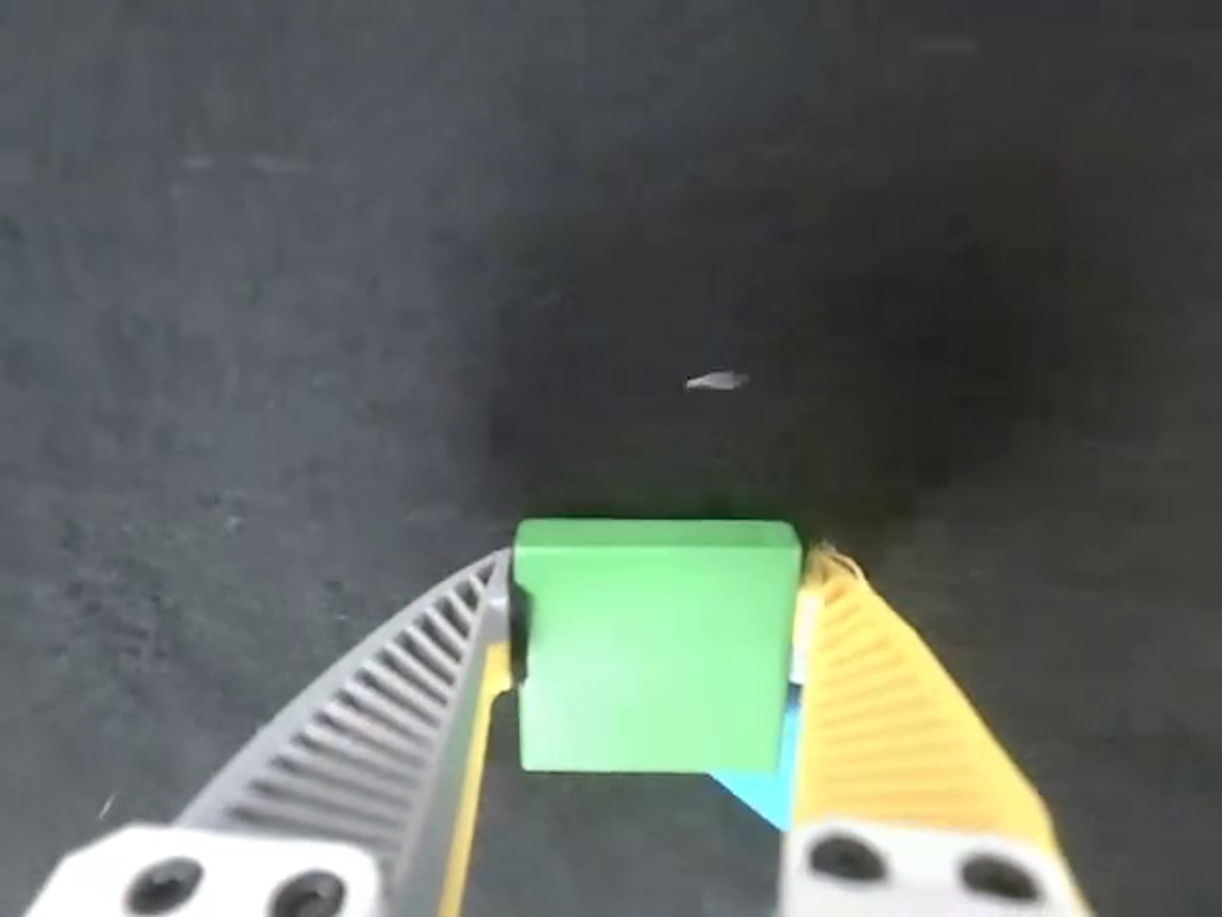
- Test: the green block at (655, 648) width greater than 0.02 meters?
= Yes.
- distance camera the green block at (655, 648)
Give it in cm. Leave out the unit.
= 11.4
